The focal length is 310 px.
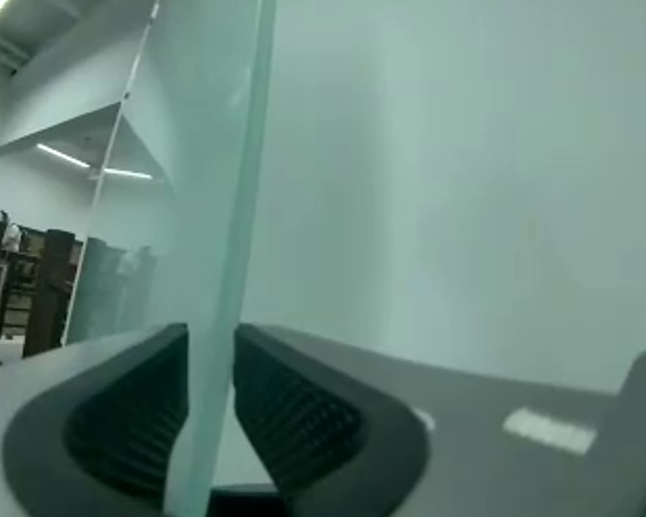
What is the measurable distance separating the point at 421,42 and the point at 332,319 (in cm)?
77.0

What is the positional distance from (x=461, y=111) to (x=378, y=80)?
24.3 cm

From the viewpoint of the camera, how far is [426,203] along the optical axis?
752mm

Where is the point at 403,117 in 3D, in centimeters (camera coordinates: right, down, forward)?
(22.1, -34.6, 78.2)

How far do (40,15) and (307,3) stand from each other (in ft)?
9.448

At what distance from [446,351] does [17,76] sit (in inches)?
165.01

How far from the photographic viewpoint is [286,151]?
85.5cm

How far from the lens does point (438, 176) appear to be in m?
0.744

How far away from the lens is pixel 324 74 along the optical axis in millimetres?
853

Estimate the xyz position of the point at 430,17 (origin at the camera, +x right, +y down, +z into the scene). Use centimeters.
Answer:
(35.8, -65.1, 76.5)

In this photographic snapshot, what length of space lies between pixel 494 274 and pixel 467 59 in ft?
1.692

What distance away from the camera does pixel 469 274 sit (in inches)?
27.77

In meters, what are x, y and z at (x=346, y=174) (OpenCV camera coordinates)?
(0.067, -0.212, 0.810)

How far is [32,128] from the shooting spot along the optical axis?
1589 mm

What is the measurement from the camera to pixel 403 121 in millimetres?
780

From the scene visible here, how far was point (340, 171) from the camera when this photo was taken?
81.4cm

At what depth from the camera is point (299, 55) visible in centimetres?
88.2

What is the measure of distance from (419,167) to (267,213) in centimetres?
40.4
